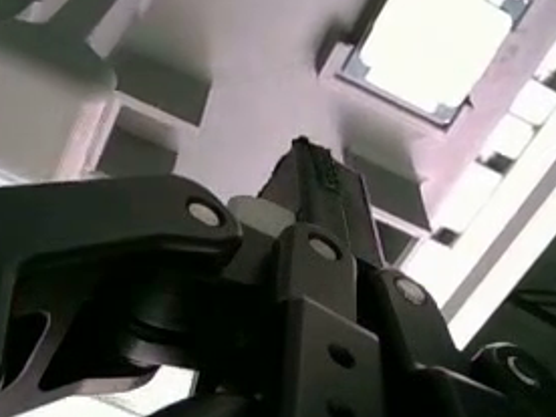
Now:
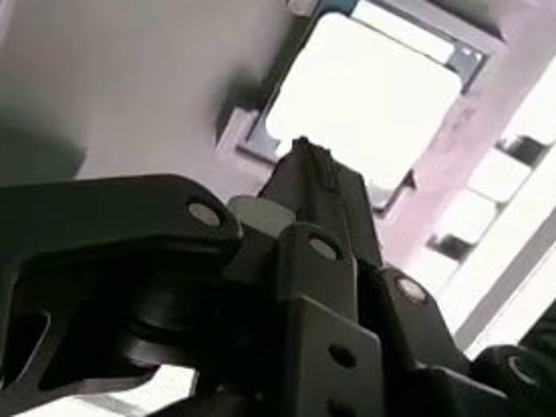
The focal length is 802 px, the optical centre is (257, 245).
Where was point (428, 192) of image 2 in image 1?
[481, 112]
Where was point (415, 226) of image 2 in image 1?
[469, 143]
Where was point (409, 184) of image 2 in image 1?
[468, 103]
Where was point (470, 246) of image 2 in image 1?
[511, 162]
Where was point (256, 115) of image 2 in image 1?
[352, 48]
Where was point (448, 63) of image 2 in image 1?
[502, 6]
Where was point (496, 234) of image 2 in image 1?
[530, 154]
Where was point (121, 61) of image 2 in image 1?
[246, 7]
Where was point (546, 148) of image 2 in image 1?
out of view
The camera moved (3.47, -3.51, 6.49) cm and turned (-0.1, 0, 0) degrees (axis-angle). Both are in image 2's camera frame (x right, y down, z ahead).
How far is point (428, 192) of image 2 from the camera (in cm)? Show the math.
In image 1: (481, 112)
Lens distortion: small
With the camera's turn undone = (481, 112) rotated by (0.1, 0, 0) degrees = (481, 111)
Parallax in y = 111 - 192 = -81 px
Pixels from centre = 111 - 245 = -134 px
Depth = (focal length * move down - pixels from centre * move ahead) / parallax = (802 * (-3.51) - (-134) * 6.49) / (-81) = (-2815.02 - (-869.66)) / (-81) = -1945.36 / (-81) = 24.0 cm
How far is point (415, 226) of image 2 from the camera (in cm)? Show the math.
In image 1: (469, 143)
Lens distortion: small
With the camera's turn undone = (469, 143) rotated by (0.1, 0, 0) degrees = (469, 142)
Parallax in y = 142 - 226 = -84 px
Pixels from centre = 142 - 245 = -103 px
Depth = (focal length * move down - pixels from centre * move ahead) / parallax = (802 * (-3.51) - (-103) * 6.49) / (-84) = (-2815.02 - (-668.47)) / (-84) = -2146.55 / (-84) = 25.6 cm
